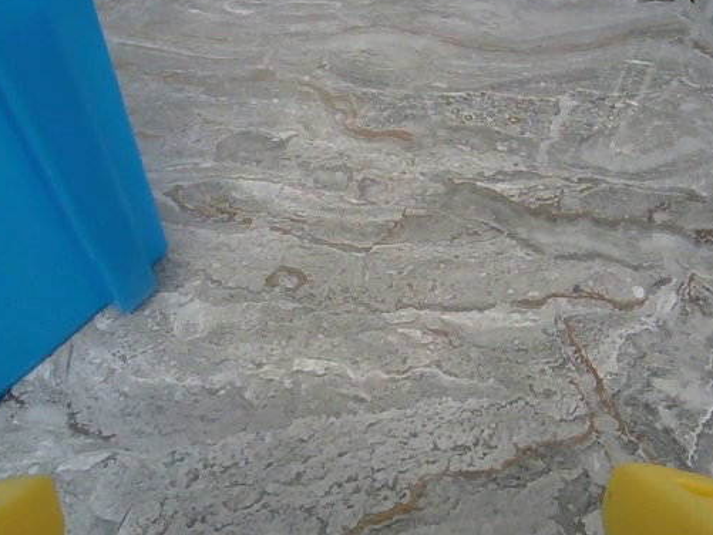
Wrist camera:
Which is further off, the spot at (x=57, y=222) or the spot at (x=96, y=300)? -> The spot at (x=96, y=300)
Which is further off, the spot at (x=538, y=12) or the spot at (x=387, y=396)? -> The spot at (x=538, y=12)
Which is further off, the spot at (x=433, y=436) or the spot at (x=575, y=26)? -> The spot at (x=575, y=26)
